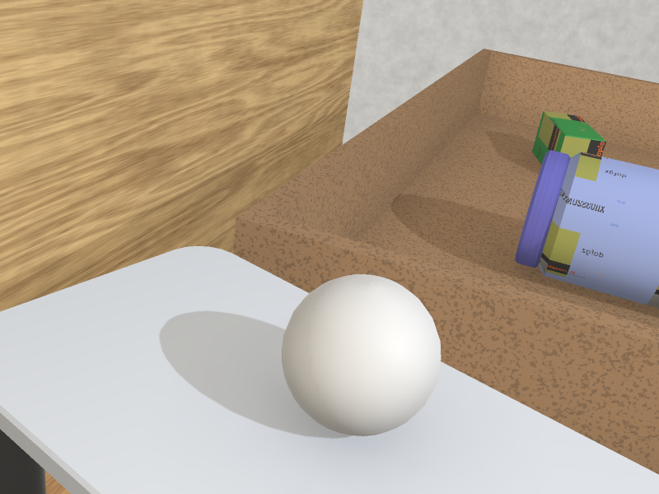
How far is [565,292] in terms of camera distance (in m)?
0.437

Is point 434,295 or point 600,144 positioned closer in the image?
point 434,295

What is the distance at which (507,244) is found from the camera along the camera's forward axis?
49.2cm

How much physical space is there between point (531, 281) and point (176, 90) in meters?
0.343

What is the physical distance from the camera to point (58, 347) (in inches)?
8.19

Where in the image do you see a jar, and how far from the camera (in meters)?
[595, 226], 0.400 meters

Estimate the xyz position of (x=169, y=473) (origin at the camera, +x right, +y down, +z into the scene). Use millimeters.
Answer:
(-39, 55, 170)

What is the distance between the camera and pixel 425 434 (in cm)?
19.5

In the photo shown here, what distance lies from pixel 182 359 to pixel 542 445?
108 millimetres

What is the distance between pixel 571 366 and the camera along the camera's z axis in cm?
26.6

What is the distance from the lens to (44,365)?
200 mm

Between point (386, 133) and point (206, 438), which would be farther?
point (386, 133)

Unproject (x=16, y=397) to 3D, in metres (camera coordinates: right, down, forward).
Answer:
(-0.083, 0.040, 0.186)

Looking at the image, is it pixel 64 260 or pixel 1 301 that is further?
pixel 64 260

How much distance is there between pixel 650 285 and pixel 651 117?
431 millimetres

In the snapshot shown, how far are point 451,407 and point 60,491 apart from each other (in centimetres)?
14.4

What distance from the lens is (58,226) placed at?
0.507m

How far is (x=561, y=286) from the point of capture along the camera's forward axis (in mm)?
444
